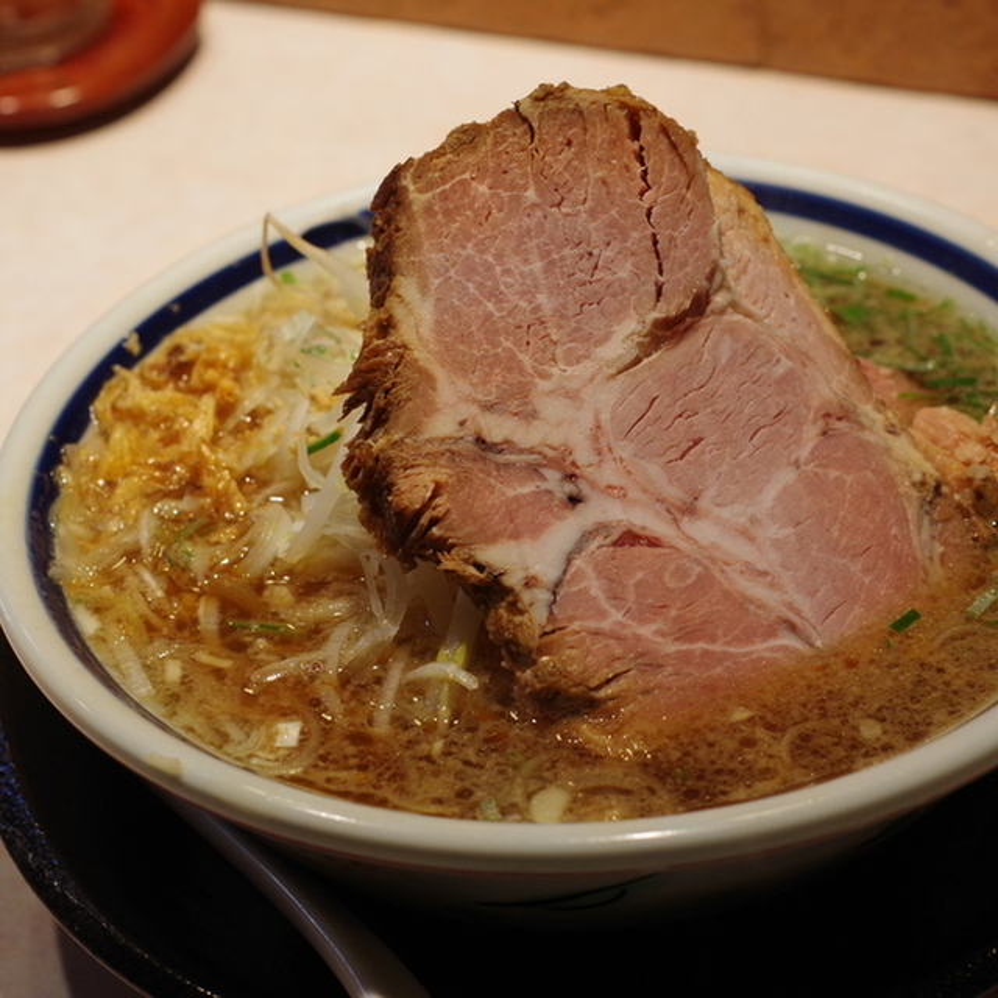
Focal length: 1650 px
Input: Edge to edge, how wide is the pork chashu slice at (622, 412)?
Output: Approx. 8.5 cm
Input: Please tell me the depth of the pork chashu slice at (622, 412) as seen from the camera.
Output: Approx. 29.4 cm
